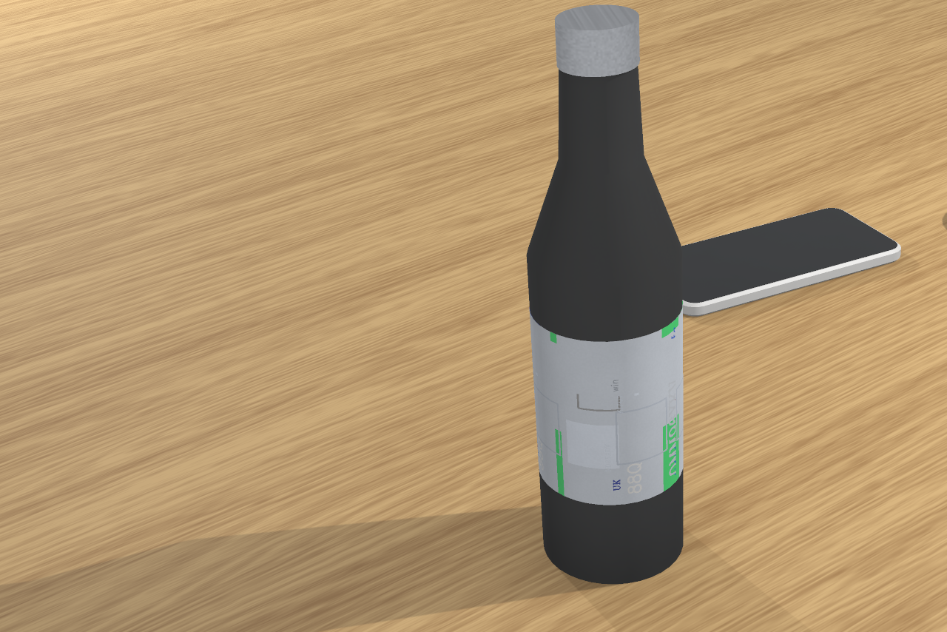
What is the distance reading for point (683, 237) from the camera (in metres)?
0.897

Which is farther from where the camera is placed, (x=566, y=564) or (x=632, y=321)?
(x=566, y=564)

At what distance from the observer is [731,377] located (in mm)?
752

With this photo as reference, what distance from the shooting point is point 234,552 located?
0.652 meters

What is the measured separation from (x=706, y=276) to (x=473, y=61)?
44.1 cm

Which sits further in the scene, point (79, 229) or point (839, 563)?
point (79, 229)

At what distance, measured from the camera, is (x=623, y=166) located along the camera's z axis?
1.783ft

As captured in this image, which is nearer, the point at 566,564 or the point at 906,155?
the point at 566,564

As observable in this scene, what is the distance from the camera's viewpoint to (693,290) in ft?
2.688

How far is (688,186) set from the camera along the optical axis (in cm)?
96.2

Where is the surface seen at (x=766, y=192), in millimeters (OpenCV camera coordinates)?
(186, -78, 946)

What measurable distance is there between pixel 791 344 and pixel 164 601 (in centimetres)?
34.8

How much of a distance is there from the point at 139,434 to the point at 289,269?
184 millimetres

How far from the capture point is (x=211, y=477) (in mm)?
705

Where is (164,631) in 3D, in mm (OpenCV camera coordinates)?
(-126, 129, 609)

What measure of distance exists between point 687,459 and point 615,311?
6.26 inches

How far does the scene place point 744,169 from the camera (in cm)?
98.0
